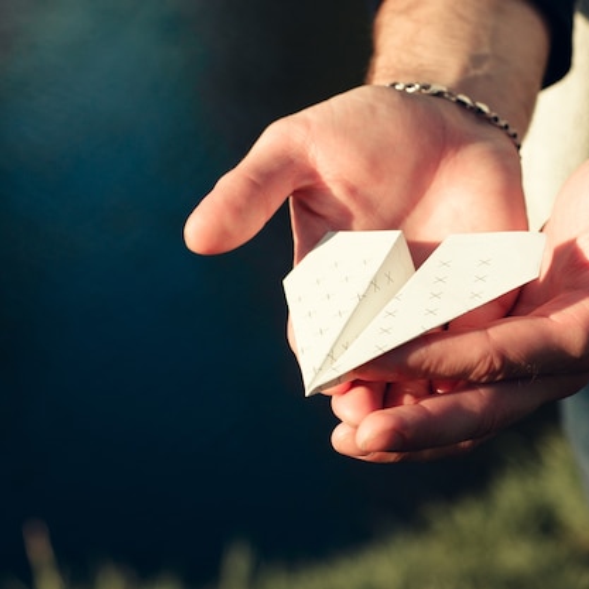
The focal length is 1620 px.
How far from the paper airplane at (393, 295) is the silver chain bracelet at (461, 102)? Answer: The actual distance between the silver chain bracelet at (461, 102) and the paper airplane at (393, 295) is close to 12.2 cm.
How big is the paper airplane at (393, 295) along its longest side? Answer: Based on the photo, the length of the paper airplane at (393, 295) is estimated at 11.3 cm.
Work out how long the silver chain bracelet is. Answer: Judging from the image, the silver chain bracelet is about 6.5 cm long.
